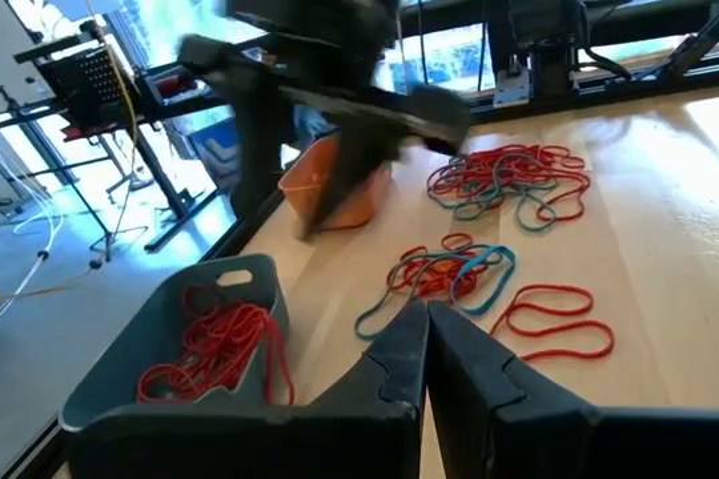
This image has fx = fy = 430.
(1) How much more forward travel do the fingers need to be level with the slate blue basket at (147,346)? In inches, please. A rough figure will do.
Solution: 7 inches
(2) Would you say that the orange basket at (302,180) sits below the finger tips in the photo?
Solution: no
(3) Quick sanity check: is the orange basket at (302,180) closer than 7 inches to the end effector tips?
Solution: no
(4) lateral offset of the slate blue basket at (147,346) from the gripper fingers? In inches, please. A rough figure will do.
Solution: 8 inches left
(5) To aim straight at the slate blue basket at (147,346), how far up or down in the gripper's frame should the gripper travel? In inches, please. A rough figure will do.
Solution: 5 inches down
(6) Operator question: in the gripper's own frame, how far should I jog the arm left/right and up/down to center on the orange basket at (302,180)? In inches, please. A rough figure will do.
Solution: 4 inches left, then 2 inches down
